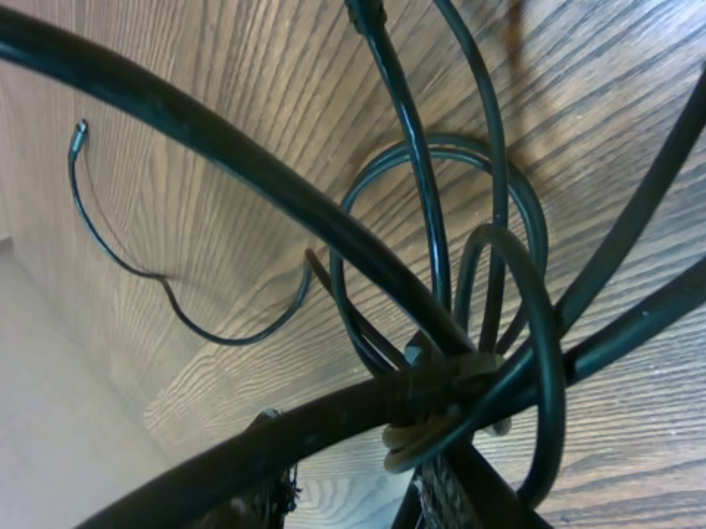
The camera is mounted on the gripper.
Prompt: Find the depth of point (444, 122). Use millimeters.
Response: 176mm.

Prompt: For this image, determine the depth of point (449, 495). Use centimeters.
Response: 7.3cm.

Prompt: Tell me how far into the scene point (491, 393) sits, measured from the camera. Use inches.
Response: 3.4in.

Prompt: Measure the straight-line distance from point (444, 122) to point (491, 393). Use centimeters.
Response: 11.8cm.

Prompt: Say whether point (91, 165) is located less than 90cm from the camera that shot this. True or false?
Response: True.

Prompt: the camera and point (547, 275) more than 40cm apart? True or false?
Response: False.

